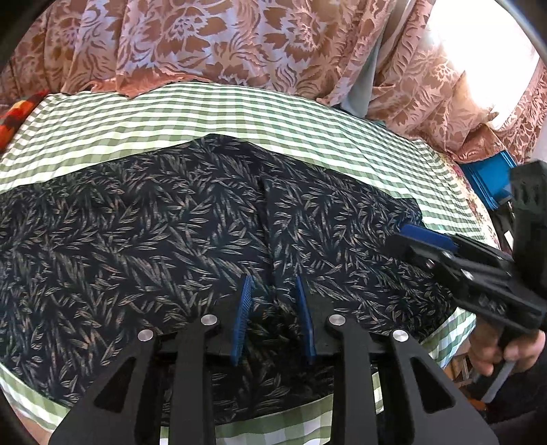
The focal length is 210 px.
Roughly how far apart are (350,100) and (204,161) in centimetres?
43.3

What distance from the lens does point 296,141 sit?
303mm

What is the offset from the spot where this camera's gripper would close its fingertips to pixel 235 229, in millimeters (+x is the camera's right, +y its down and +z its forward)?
(-29, -35, 31)

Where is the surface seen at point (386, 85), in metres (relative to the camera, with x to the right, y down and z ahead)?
(0.265, -0.338, 0.360)

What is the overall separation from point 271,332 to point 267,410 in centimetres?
5.1

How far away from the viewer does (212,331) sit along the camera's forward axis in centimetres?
7.2

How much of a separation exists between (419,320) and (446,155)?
0.818 meters

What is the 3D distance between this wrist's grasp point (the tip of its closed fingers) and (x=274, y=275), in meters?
0.015

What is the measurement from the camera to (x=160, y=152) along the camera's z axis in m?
0.182

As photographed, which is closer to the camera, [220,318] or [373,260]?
[220,318]

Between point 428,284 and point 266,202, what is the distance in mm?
184

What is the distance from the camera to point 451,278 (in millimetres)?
87

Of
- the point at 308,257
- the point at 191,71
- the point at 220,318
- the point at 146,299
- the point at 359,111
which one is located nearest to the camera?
the point at 220,318

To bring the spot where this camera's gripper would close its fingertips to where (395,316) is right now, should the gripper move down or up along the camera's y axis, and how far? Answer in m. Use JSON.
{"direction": "down", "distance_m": 0.037}

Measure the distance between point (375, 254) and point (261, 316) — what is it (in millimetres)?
121

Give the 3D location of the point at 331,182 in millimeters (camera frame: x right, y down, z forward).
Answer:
(62, -49, 216)

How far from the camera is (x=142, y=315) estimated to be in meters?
0.097

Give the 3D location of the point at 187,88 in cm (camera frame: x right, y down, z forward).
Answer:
(-16.6, -27.1, 31.7)

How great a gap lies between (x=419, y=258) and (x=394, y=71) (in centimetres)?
46.1

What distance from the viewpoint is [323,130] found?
362mm

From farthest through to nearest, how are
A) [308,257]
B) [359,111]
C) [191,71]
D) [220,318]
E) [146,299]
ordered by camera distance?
[359,111], [191,71], [308,257], [146,299], [220,318]

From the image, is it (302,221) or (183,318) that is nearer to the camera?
(183,318)

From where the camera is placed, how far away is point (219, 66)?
367mm

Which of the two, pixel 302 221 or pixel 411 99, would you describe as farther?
pixel 411 99

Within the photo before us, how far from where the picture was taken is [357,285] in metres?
0.156

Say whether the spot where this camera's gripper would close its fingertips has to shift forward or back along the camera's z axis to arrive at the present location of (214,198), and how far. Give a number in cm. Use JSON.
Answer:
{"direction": "forward", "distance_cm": 4.2}

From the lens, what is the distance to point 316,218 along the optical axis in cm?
18.0
